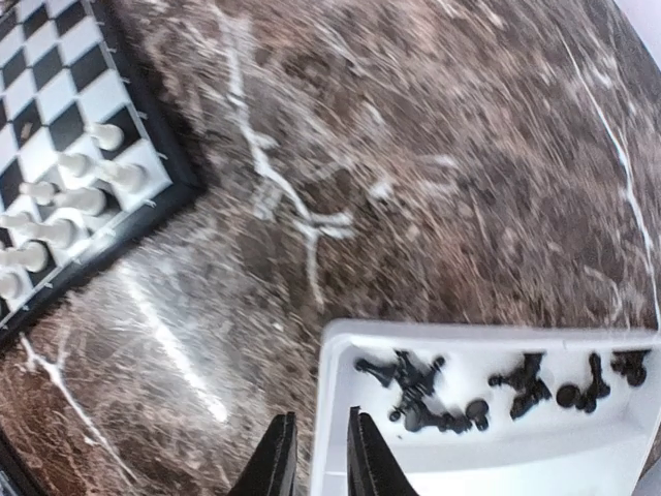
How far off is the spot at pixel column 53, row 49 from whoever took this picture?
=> around 7.2 inches
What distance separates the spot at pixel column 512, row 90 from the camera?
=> around 8.0 inches
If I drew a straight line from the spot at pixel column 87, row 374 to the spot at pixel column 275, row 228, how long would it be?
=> around 6.7 inches
